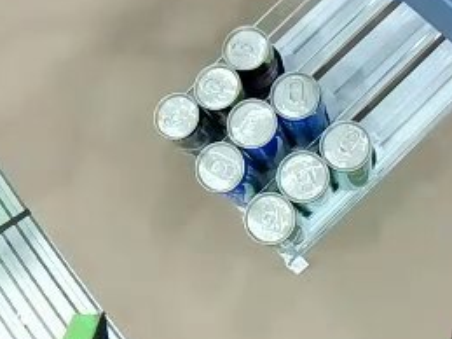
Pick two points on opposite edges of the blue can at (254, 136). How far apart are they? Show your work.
Physical size ~ 4.9 cm
Edges: (241, 149), (277, 116)
Apparent size = sqrt((277 - 241)**2 + (149 - 116)**2) = 49 px
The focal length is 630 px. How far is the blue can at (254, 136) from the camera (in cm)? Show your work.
Depth = focal length * physical size / apparent size = 630 * 4.9 / 49 = 63.0 cm
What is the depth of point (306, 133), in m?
0.67
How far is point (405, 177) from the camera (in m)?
0.74
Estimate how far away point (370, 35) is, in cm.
77.7
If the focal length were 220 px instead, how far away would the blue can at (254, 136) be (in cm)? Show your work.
Depth = focal length * physical size / apparent size = 220 * 4.9 / 49 = 22.0 cm
